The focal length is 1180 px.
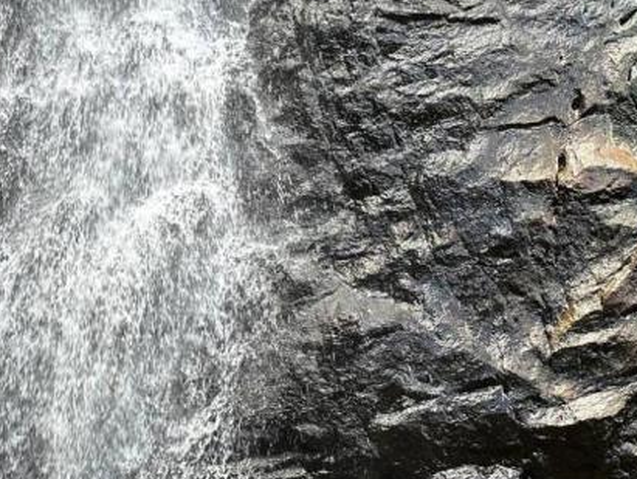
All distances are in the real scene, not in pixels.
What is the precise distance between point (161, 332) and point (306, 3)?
3595mm

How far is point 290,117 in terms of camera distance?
11.2m

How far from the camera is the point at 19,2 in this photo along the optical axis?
12.6 metres

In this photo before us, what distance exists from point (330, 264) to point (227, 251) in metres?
1.03

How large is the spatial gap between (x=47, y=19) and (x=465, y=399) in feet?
20.6

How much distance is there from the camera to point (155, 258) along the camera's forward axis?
429 inches

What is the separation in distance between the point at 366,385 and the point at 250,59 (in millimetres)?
3808

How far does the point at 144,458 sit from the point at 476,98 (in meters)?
4.30

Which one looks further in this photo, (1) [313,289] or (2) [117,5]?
(2) [117,5]

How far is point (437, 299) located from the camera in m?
9.88

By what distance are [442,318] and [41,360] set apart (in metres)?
3.72

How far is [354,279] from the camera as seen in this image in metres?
10.2

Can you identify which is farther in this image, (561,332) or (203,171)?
(203,171)

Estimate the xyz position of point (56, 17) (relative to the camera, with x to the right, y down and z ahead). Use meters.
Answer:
(-2.77, -2.34, 12.58)

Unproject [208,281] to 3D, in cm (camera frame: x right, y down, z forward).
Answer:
(-99, 38, 1064)

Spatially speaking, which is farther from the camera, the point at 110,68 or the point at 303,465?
the point at 110,68

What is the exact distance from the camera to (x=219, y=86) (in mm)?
11711

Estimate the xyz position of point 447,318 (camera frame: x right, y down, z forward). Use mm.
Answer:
(1060, 654, 9769)

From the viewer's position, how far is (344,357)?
385 inches

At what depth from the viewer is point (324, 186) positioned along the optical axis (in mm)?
10755

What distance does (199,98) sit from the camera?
11.7m
